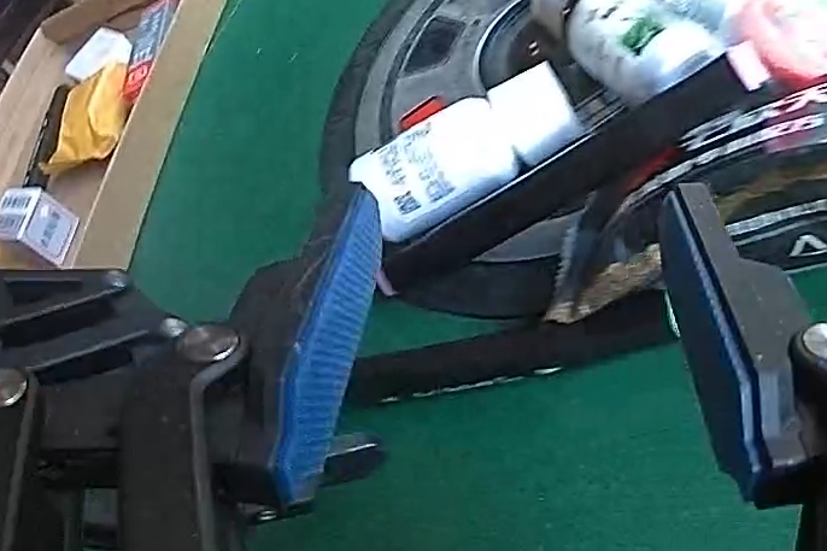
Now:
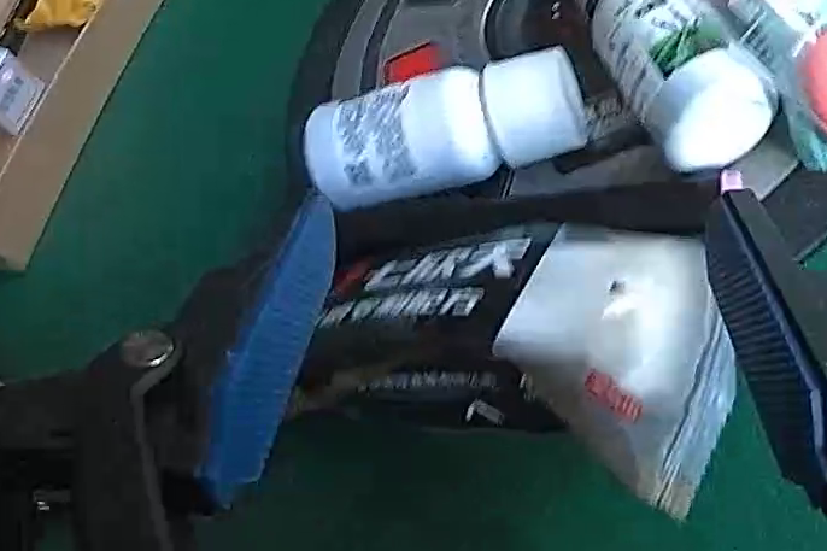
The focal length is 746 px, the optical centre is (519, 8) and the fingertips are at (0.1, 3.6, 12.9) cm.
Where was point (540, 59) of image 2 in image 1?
[532, 74]
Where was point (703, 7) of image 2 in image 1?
[650, 1]
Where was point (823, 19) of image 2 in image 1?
out of view
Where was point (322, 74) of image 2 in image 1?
[344, 147]
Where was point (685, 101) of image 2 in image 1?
[656, 68]
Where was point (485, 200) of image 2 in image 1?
[513, 193]
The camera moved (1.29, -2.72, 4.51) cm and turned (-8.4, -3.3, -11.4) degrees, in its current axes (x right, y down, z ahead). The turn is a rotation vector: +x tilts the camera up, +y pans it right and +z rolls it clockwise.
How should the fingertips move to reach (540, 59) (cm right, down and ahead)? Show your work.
In image 1: (532, 74)
Lens distortion: small
With the camera's turn undone = (532, 74) rotated by (8.4, 3.3, 11.4) degrees = (572, -29)
Disparity in y = -29 − 59 = -88 px
Pixels from centre = -29 − 8 = -37 px
Depth = (focal length × move down − pixels from centre × move ahead) ÷ disparity = (746 × (-2.72) − (-37) × 4.51) ÷ (-88) = (-2029.12 − (-166.87)) ÷ (-88) = -1862.25 ÷ (-88) = 21.2 cm
Right of the camera = (x − centre x) × depth ÷ focal length = (540 − 519) × 21.2 ÷ 746 = 0.6 cm
Down from the camera = (y − centre y) × depth ÷ focal length = (59 − 8) × 21.2 ÷ 746 = 1.4 cm
From the fingertips = (right, down, depth) − fingertips = (0.6, 1.4, 21.2) − (0.1, 3.6, 12.9) = (0.5, -2.2, 8.3) cm
Between the fingers? no
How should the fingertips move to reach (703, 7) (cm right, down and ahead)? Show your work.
In image 1: (650, 1)
Lens distortion: small
With the camera's turn undone = (650, 1) rotated by (8.4, 3.3, 11.4) degrees = (706, -78)
Disparity in y = -78 − 7 = -85 px
Pixels from centre = -78 − 8 = -86 px
Depth = (focal length × move down − pixels from centre × move ahead) ÷ disparity = (746 × (-2.72) − (-86) × 4.51) ÷ (-85) = (-2029.12 − (-387.86)) ÷ (-85) = -1641.26 ÷ (-85) = 19.3 cm
Right of the camera = (x − centre x) × depth ÷ focal length = (703 − 519) × 19.3 ÷ 746 = 4.8 cm
Down from the camera = (y − centre y) × depth ÷ focal length = (7 − 8) × 19.3 ÷ 746 = 0.0 cm
From the fingertips = (right, down, depth) − fingertips = (4.8, 0.0, 19.3) − (0.1, 3.6, 12.9) = (4.7, -3.6, 6.4) cm
Between the fingers? no
